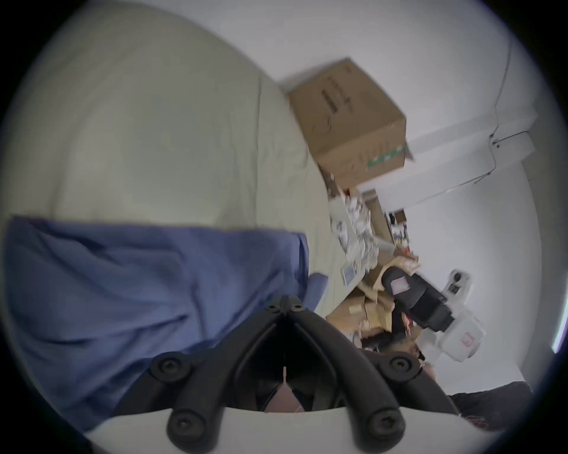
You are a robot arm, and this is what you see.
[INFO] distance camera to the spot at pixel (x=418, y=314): 15.0 centimeters
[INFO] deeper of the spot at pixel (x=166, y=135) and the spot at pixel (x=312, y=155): the spot at pixel (x=312, y=155)
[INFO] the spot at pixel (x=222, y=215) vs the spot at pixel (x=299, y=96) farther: the spot at pixel (x=299, y=96)
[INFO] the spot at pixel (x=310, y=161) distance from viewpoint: 71.8 centimeters
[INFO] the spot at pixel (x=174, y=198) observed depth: 17.0 centimeters
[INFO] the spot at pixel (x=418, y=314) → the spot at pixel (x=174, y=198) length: 33.7 centimeters
